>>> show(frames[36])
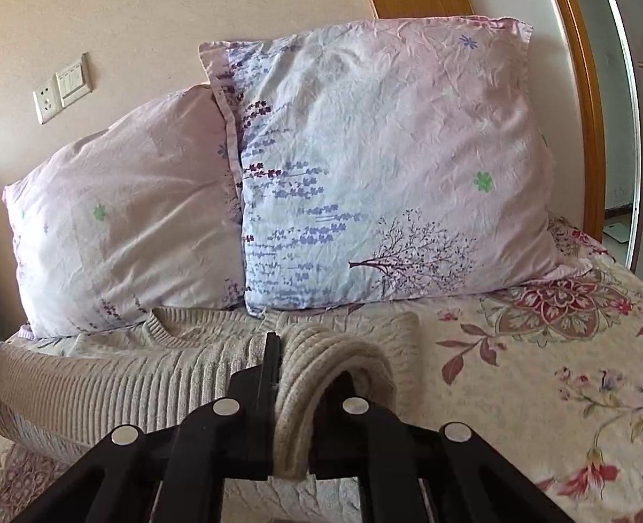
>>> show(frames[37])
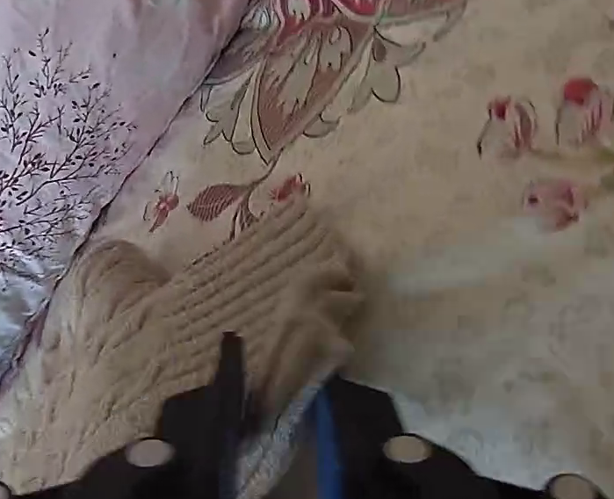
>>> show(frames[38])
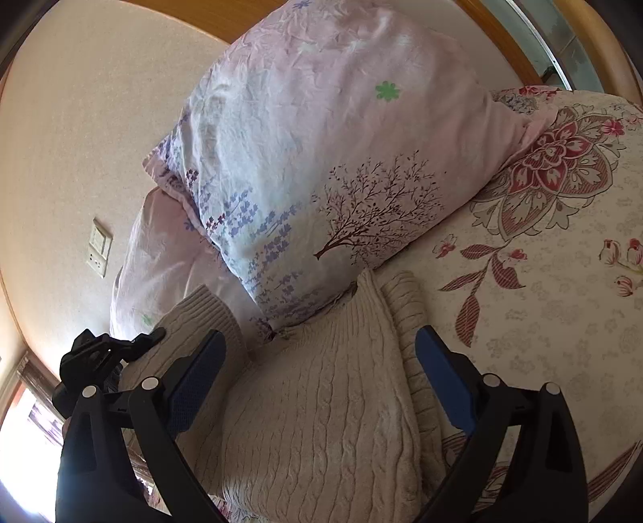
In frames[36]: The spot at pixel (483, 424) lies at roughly 8.5 in from the camera.
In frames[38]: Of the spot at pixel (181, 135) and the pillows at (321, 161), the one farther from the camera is the spot at pixel (181, 135).
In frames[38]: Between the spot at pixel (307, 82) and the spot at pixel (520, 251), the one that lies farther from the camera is the spot at pixel (307, 82).
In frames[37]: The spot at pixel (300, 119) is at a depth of 7.4 in.
